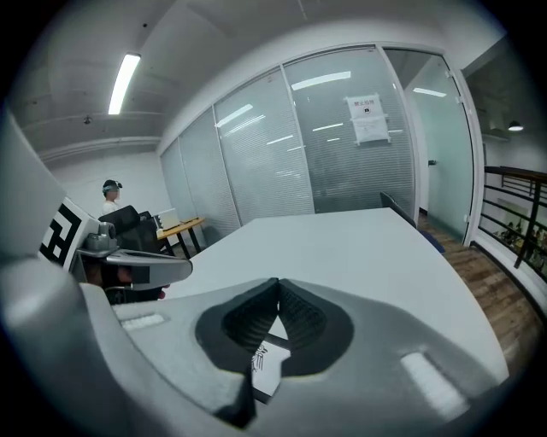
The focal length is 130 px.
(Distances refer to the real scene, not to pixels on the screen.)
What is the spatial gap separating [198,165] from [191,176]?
0.339 m

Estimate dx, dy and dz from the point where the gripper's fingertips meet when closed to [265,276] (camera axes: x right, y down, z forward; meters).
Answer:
(-0.028, 0.151, 0.289)

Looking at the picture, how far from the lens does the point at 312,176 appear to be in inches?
51.94

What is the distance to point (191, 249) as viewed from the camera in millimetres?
2491

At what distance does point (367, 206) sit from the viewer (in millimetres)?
1187

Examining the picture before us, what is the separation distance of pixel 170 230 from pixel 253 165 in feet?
4.740

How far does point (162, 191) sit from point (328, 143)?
3640 millimetres

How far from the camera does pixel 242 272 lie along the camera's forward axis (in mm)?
438

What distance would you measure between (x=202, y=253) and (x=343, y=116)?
1617 millimetres

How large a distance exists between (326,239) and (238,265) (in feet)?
1.264

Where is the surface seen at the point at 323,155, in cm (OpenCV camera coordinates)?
(48.1, -59.6, 120.9)

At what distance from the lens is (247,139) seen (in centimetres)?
146.8

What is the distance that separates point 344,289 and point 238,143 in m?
1.804

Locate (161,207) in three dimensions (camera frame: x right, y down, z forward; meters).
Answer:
(-2.799, -0.159, 2.579)

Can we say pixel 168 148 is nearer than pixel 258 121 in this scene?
No

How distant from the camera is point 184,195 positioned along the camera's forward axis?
2.391 meters

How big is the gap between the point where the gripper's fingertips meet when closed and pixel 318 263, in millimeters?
349

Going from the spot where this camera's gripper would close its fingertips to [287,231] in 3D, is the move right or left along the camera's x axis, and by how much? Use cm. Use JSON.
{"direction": "right", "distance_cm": 7.1}

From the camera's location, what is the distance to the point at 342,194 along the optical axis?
4.118 feet

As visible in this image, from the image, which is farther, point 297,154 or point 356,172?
point 297,154

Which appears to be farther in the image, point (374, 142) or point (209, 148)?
point (209, 148)

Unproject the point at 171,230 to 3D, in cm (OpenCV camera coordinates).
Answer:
(-141.3, 22.4, 146.6)

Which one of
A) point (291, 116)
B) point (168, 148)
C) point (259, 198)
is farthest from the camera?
point (168, 148)

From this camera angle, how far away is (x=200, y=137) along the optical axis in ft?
5.763

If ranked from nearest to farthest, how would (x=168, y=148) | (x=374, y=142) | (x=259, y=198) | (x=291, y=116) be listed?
(x=374, y=142) < (x=291, y=116) < (x=259, y=198) < (x=168, y=148)

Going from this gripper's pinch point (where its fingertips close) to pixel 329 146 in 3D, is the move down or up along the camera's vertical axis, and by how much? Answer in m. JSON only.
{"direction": "up", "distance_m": 0.732}

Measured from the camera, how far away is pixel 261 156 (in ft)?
4.809
